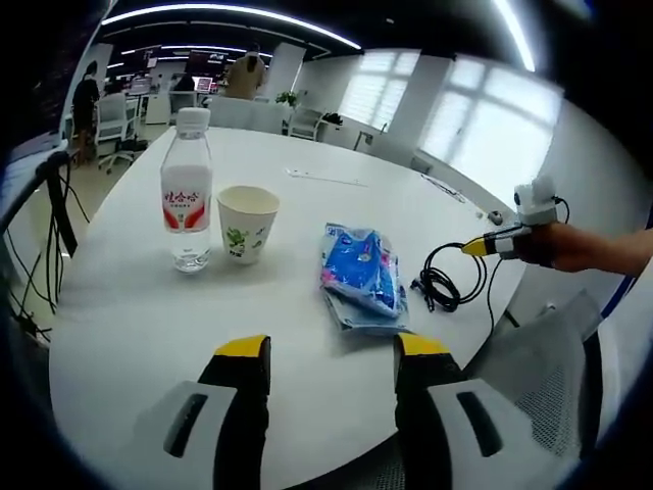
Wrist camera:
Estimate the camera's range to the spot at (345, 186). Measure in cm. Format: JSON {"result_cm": 62.9}
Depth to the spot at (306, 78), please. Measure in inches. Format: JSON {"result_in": 202.6}
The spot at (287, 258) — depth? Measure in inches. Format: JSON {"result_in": 11.6}
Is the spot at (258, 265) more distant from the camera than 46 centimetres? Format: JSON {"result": false}
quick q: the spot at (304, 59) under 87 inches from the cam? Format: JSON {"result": false}
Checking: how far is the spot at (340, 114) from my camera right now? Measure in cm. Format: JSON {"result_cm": 414.3}
